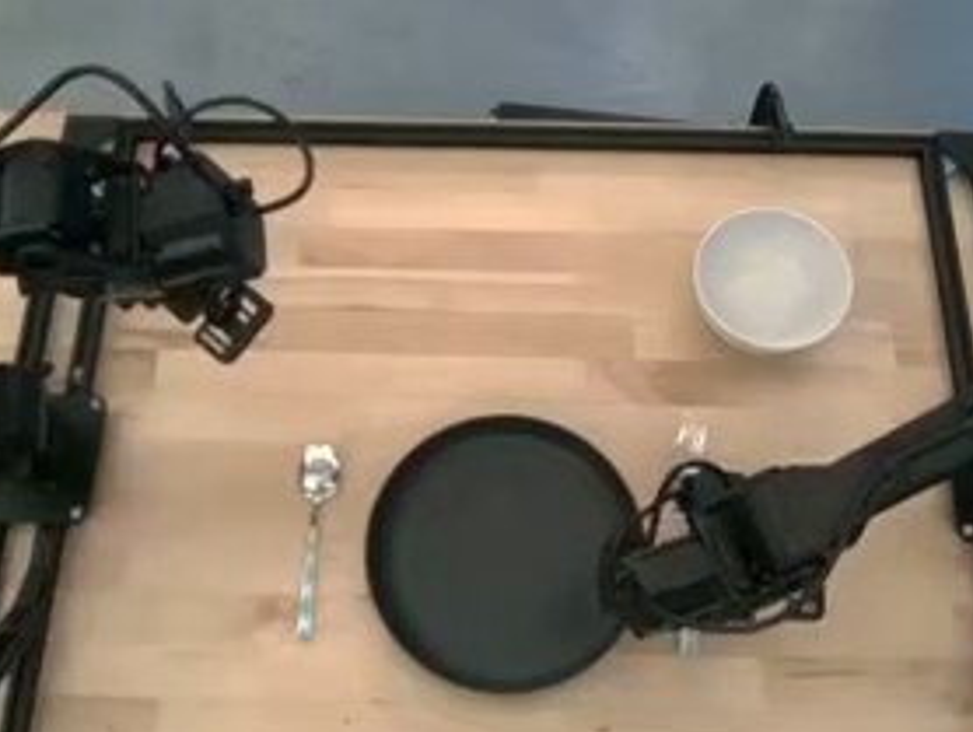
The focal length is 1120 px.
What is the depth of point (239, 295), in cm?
80.4
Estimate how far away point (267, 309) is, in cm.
80.8
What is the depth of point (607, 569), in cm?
90.6
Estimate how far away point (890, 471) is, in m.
0.712
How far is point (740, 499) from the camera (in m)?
0.766
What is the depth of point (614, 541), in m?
0.913
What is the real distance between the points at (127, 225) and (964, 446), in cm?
52.9
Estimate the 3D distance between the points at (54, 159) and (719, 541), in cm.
50.3
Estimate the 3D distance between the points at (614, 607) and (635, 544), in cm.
5.3
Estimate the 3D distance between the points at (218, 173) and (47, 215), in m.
0.173
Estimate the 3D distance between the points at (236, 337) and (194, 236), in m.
0.132
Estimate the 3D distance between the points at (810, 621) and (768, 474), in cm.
21.0
